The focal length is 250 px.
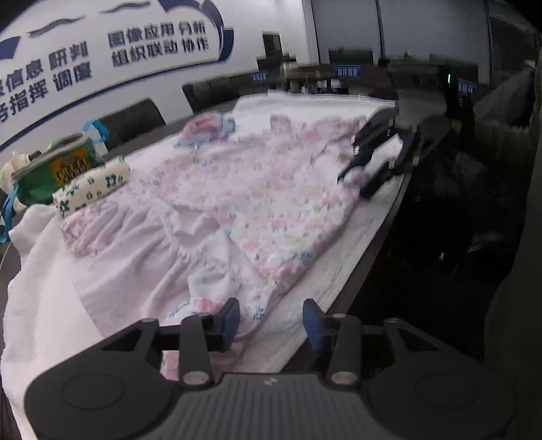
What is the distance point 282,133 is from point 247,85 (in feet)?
9.26

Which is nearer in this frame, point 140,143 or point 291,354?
point 291,354

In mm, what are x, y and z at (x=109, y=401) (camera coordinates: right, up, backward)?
(-37, -36, -41)

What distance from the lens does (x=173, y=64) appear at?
88.28 inches

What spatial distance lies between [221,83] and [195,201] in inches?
75.41

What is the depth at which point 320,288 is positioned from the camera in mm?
184

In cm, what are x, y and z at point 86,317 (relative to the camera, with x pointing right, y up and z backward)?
(-17.1, -6.7, -18.0)

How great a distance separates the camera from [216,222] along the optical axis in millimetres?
244

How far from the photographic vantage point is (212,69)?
8.812ft

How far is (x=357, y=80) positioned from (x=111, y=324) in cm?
271.7

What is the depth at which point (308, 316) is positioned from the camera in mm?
124

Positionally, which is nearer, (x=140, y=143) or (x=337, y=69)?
(x=140, y=143)

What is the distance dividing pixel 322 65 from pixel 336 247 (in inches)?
107.36

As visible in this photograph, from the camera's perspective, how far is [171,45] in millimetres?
2095

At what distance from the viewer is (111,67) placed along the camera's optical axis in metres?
1.69

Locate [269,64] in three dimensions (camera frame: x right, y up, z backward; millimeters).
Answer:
(-17, 2345, -2654)

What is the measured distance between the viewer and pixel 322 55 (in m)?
3.45

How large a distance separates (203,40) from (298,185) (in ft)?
11.23

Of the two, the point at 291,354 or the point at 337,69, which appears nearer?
the point at 291,354

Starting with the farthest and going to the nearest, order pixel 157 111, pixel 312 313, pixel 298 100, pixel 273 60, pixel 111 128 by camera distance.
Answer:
1. pixel 273 60
2. pixel 157 111
3. pixel 111 128
4. pixel 298 100
5. pixel 312 313

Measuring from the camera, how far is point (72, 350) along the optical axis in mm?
149

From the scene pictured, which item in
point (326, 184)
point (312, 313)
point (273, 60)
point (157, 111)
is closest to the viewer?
point (312, 313)

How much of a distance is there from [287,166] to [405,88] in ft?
0.67
